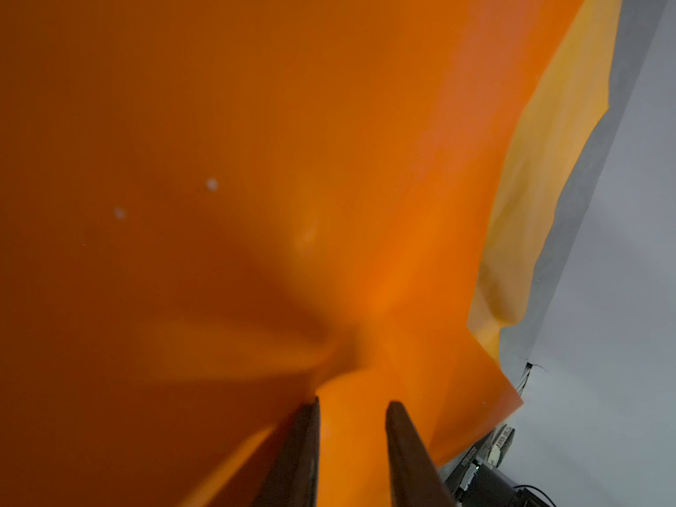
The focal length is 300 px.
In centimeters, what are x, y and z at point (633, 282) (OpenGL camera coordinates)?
(50.8, -4.7, -50.3)

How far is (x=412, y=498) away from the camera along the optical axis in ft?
0.199

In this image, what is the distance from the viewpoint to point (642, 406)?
523 millimetres

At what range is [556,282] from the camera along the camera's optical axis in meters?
0.515

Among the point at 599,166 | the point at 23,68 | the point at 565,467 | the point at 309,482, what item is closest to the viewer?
the point at 23,68

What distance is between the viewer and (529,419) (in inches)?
25.99

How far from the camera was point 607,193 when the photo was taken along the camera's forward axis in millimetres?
503

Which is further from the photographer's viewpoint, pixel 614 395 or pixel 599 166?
pixel 614 395

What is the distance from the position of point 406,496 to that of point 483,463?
48.7 cm

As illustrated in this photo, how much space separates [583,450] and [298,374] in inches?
30.81

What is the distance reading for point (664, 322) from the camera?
0.486m

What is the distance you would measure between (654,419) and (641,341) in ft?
0.430

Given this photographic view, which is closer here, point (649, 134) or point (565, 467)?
point (649, 134)

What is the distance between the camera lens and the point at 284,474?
66 mm

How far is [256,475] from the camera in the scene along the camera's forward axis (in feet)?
0.305

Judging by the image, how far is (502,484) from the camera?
1.340ft

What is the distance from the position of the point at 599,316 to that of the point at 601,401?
0.159 metres

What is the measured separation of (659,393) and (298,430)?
72.9cm

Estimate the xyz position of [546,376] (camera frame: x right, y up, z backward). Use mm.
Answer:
(441, -243, -625)

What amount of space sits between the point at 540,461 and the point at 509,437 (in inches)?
6.43

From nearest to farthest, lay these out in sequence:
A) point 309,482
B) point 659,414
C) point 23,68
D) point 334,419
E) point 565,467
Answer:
point 23,68 → point 309,482 → point 334,419 → point 659,414 → point 565,467

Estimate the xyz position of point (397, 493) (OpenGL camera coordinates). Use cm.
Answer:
(1.5, -5.5, -7.4)

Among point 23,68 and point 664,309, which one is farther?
point 664,309
